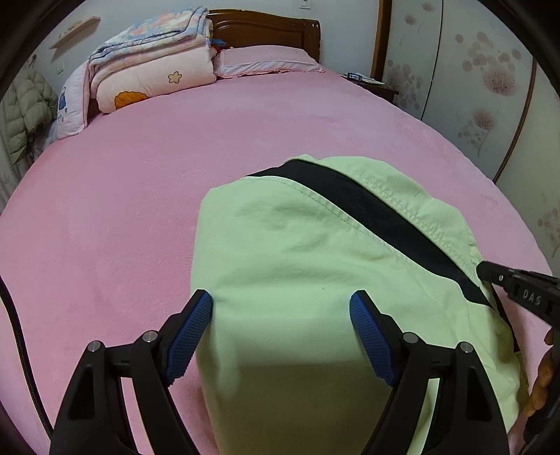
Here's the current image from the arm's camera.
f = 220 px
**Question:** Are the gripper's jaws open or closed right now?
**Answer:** They are open.

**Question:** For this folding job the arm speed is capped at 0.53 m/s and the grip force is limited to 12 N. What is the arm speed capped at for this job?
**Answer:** 0.53 m/s

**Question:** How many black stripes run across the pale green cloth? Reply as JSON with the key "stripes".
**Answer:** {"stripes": 1}

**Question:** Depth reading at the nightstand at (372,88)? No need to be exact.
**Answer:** about 111 centimetres

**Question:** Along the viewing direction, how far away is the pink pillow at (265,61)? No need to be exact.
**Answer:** about 89 centimetres

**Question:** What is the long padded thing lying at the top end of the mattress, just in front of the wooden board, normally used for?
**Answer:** It is normally used to rest your head on while sleeping.

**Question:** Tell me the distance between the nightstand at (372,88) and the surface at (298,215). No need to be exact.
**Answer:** about 152 centimetres

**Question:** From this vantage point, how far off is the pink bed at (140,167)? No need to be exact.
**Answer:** about 32 centimetres

